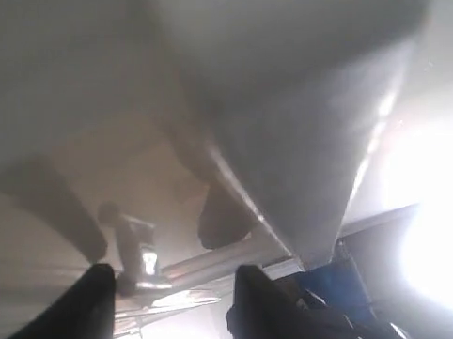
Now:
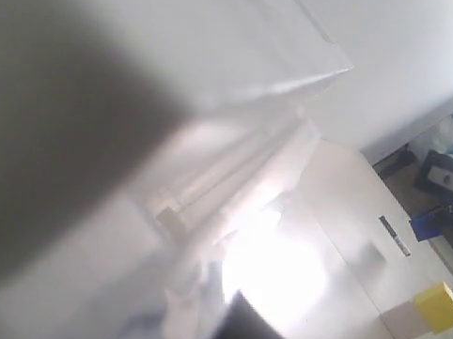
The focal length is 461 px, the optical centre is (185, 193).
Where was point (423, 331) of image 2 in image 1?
out of view
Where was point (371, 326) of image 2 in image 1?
out of view
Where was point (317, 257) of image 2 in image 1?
out of view
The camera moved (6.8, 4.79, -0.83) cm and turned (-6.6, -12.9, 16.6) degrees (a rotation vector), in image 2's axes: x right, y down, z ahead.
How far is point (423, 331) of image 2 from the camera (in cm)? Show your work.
Same point in image 1: out of view, so can't triangulate
Estimated depth ≈ 80.3 cm
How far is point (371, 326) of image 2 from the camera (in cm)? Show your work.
Same point in image 1: out of view, so can't triangulate
Estimated depth ≈ 77.1 cm
